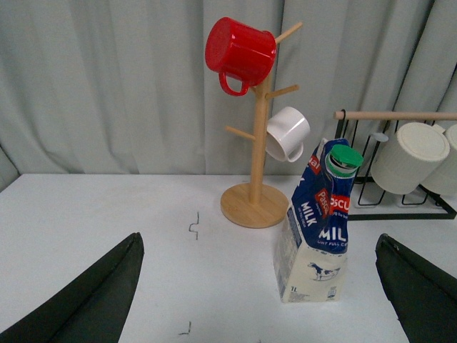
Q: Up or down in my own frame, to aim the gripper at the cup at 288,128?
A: down
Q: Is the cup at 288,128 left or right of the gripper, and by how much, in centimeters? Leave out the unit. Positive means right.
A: +8.8
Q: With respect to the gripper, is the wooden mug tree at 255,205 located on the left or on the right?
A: right
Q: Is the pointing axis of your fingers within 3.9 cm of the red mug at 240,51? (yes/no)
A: yes
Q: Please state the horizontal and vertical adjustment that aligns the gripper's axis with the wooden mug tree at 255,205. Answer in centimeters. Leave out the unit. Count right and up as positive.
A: [+4.2, -23.7]
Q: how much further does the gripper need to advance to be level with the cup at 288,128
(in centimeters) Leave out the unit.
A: 36.0
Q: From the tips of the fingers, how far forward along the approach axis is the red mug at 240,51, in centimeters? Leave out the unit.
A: 29.7
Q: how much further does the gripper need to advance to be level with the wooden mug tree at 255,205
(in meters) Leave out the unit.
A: 0.347
